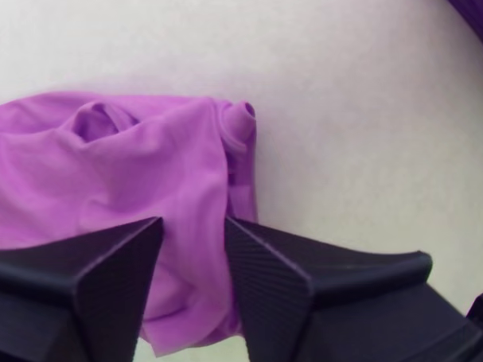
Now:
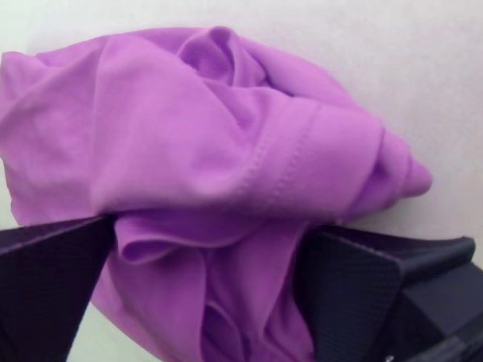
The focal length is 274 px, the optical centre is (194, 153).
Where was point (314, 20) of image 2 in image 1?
[161, 70]
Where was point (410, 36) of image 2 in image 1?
[233, 67]
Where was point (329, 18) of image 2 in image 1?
[172, 67]
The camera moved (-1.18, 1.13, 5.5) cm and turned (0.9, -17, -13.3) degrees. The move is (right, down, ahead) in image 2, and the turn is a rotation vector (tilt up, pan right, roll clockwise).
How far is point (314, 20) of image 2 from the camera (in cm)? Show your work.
In image 1: (161, 70)
Lens distortion: too large to triangulate
Estimated depth ~ 9.4 cm
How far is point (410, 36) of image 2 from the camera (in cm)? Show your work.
In image 1: (233, 67)
Lens distortion: too large to triangulate
Estimated depth ~ 7.3 cm
